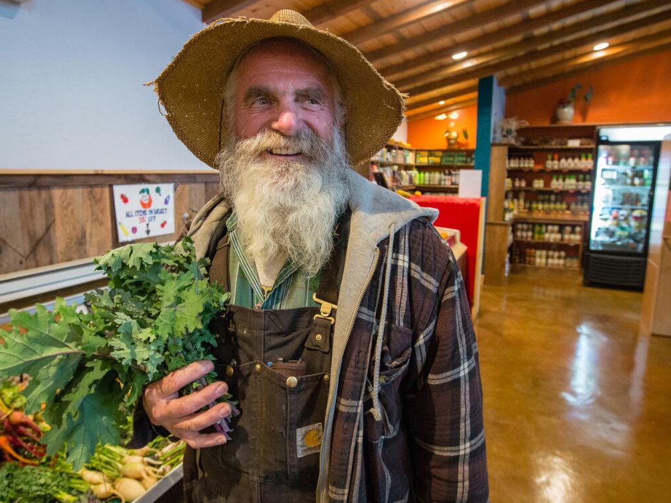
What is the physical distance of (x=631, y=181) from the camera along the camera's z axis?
7.84m

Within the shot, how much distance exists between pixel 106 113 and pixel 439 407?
2717mm

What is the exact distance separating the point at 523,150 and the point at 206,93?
347 inches

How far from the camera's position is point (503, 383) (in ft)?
12.3

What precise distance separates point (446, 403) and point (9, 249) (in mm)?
2361

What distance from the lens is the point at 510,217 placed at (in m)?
7.93

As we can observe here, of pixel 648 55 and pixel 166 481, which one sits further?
pixel 648 55

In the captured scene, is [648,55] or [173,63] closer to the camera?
[173,63]

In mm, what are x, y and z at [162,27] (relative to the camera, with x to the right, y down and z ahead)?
(-1265, -1637, 3052)

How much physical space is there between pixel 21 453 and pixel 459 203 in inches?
164

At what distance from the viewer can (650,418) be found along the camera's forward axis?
10.7 feet

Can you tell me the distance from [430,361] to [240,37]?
98cm

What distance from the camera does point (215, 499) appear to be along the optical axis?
108 centimetres

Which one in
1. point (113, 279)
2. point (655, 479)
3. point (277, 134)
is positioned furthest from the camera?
point (655, 479)

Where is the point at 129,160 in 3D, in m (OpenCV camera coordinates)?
(-1.43, -0.63, 2.88)

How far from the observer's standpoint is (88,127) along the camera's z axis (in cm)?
257

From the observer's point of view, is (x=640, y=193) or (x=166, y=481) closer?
(x=166, y=481)

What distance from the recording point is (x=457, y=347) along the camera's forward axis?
1014 millimetres

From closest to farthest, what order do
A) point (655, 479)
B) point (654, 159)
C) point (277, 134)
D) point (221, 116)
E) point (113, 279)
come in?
point (113, 279)
point (277, 134)
point (221, 116)
point (655, 479)
point (654, 159)

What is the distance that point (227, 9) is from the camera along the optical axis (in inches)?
128

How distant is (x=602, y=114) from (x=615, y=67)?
884 millimetres

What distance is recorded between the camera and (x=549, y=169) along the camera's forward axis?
28.2 ft

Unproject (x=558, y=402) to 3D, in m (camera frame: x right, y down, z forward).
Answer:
(1.77, 1.21, 3.46)
